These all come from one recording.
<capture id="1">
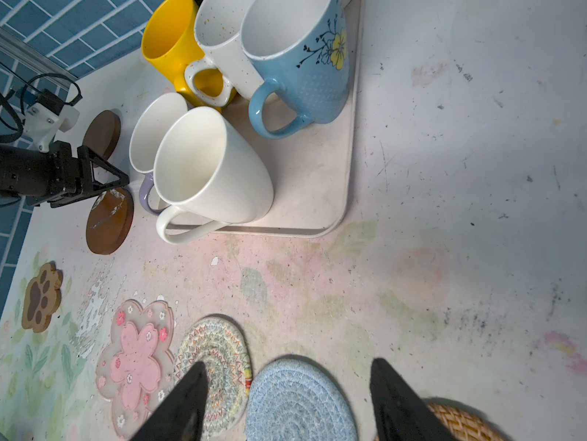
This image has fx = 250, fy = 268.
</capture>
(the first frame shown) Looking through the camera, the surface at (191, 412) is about 7 centimeters away.
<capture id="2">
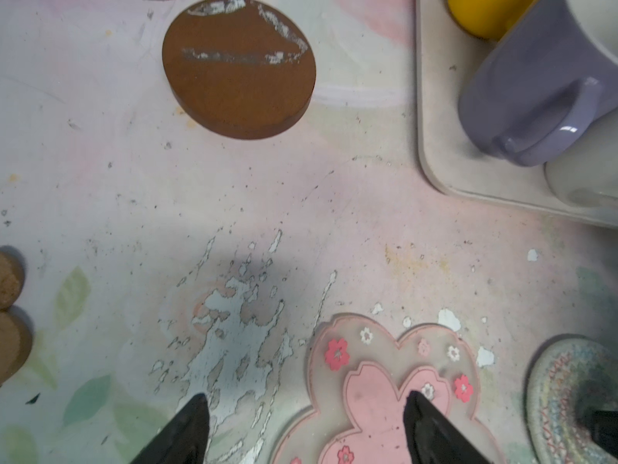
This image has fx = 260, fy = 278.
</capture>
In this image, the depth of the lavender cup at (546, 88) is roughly 17 centimeters.
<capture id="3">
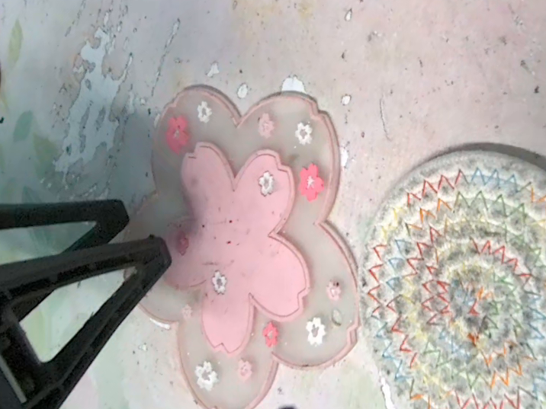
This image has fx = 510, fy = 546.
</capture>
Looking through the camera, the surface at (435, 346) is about 20 centimeters away.
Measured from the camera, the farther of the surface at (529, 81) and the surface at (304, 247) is the surface at (304, 247).
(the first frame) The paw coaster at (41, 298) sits 44 centimeters from the camera.
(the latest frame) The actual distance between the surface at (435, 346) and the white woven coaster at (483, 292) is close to 3 centimeters.
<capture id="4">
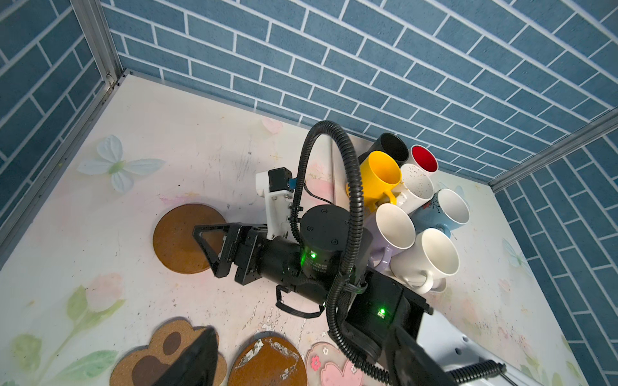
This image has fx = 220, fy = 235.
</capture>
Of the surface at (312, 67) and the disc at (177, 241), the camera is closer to the disc at (177, 241).
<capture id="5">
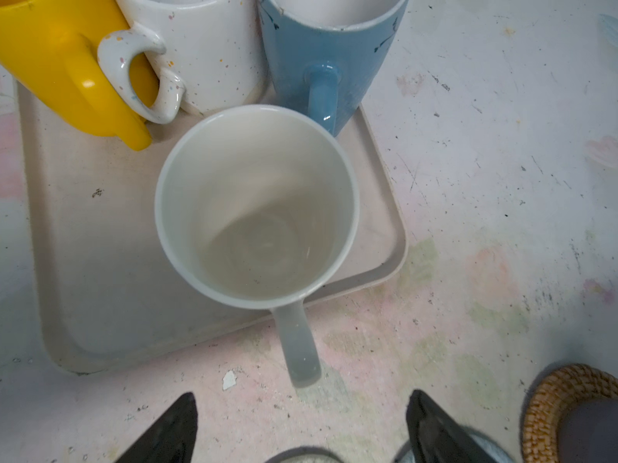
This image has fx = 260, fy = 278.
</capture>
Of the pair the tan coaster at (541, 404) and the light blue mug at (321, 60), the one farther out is the tan coaster.
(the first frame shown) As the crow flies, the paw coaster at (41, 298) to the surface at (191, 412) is 57 centimeters.
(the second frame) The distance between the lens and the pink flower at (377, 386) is 16 centimeters.
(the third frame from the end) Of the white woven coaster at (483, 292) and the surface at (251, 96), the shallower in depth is the white woven coaster at (483, 292).
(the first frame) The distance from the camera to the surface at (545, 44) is 22 centimeters.
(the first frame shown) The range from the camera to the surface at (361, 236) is 24 centimeters.
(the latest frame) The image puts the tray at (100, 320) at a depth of 18 centimeters.
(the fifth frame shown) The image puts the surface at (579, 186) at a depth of 25 centimeters.
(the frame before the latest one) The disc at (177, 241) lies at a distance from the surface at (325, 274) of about 27 centimeters.
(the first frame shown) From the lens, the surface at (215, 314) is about 28 centimeters away.
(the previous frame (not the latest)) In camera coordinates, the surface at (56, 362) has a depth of 25 centimeters.
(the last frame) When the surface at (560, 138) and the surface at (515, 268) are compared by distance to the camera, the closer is the surface at (515, 268).
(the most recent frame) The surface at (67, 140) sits 21 centimeters from the camera.
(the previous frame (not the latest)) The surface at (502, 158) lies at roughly 71 centimeters from the camera.
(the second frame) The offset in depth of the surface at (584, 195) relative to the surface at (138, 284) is 6 centimeters.
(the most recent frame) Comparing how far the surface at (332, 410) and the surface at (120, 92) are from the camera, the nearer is the surface at (120, 92).
